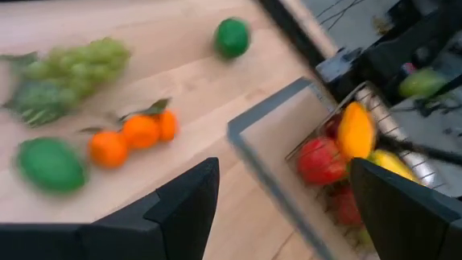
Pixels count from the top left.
Query: How far does the green ball-shaped fruit at (233, 34) lie from the point of view of this shot, in centimetres? Leave out the unit.
Result: 46.1
Query: Does the width of the green ball-shaped fruit at (233, 34) exceed 15cm? True or false?
Result: false
